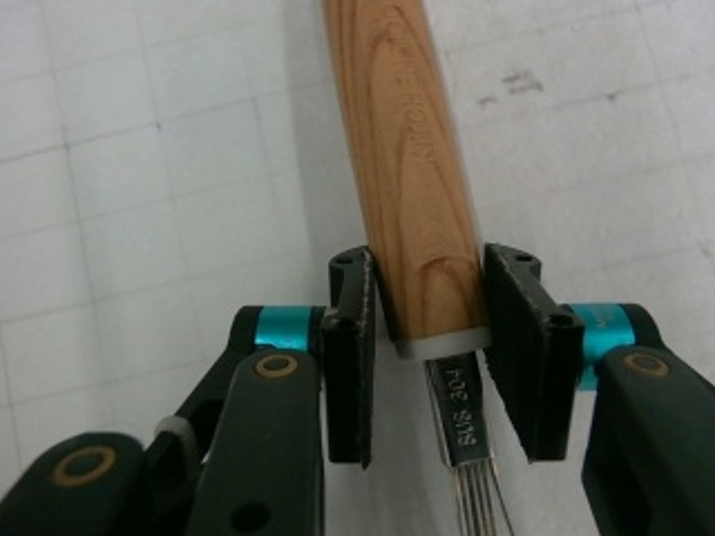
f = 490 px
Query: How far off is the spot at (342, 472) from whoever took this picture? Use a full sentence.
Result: The distance from the camera to the spot at (342, 472) is 10.7 cm.
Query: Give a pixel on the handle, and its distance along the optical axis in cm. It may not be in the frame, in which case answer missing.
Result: (414, 168), 8.5 cm
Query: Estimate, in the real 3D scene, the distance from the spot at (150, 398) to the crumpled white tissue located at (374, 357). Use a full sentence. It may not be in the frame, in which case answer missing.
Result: missing
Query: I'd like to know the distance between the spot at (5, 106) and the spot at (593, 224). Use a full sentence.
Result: distance from the spot at (5, 106) to the spot at (593, 224) is roughly 14.3 cm
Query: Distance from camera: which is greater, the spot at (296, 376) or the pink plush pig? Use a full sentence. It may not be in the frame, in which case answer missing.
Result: missing
